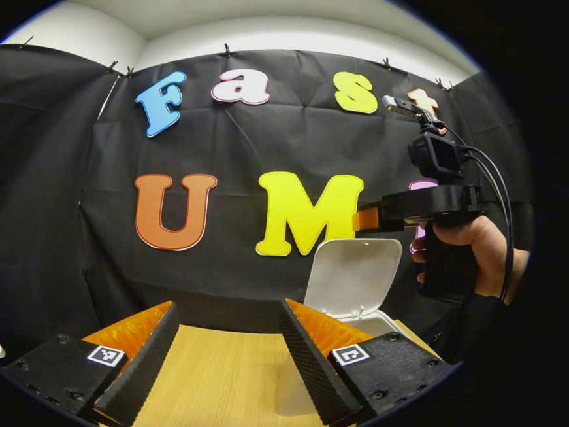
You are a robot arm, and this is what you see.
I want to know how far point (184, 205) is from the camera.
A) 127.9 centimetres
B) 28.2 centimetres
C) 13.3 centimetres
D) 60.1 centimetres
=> D
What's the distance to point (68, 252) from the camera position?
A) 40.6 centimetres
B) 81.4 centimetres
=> A
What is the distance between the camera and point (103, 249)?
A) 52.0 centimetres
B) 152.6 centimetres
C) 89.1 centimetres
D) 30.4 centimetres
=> A
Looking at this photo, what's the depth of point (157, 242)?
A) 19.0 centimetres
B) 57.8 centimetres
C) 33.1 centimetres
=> B
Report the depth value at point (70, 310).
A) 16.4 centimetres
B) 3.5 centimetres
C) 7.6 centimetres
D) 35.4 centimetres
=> D
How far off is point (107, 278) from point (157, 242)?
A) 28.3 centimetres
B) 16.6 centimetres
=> A
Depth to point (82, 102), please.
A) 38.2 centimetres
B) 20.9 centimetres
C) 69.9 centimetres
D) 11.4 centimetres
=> A
